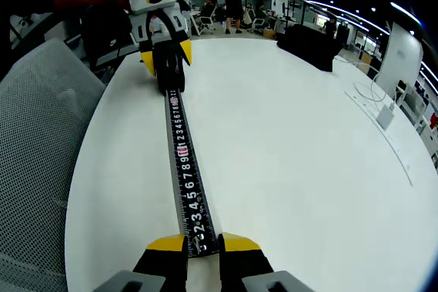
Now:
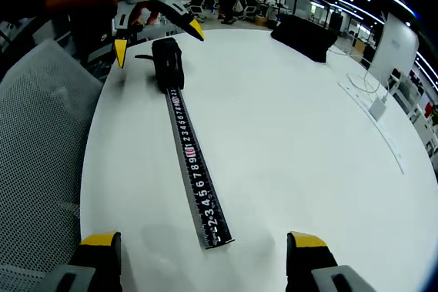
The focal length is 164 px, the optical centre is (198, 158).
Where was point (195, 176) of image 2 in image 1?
[185, 176]
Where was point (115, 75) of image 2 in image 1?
[118, 77]
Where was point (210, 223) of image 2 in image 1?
[196, 229]
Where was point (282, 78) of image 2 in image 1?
[285, 85]
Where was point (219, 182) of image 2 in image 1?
[211, 186]
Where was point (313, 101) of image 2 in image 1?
[318, 107]
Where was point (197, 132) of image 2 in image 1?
[192, 132]
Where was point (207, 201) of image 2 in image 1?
[195, 204]
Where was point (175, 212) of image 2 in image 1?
[161, 214]
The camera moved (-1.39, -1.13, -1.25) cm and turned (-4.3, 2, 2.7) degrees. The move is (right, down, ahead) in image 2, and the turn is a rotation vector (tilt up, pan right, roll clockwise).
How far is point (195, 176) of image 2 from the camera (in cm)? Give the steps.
Match in image 1: (185, 176)
Lens distortion: small
With the camera's turn undone = (185, 176) rotated by (4.3, -2, -2.7) degrees = (180, 164)
Disparity in x = 180 - 195 = -15 px
Pixels from centre = 180 - 198 = -18 px
Depth = (focal length · move right - pixels from centre · move ahead) / disparity = (164 · (-1.39) - (-18) · (-1.25)) / (-15) = (-227.96 - 22.5) / (-15) = -250.46 / (-15) = 16.7 cm
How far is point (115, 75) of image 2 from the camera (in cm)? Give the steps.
Match in image 1: (118, 77)
Lens distortion: too large to triangulate
Depth ≈ 33.3 cm
